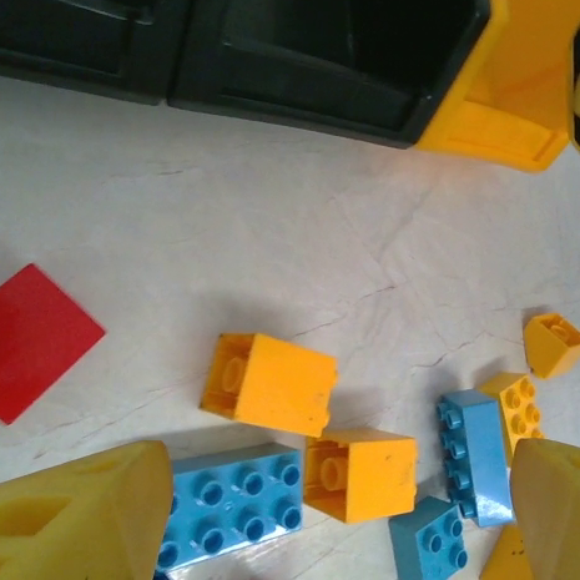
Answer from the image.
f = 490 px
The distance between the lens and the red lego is 6 inches.
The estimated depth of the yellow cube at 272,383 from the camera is 7 inches.
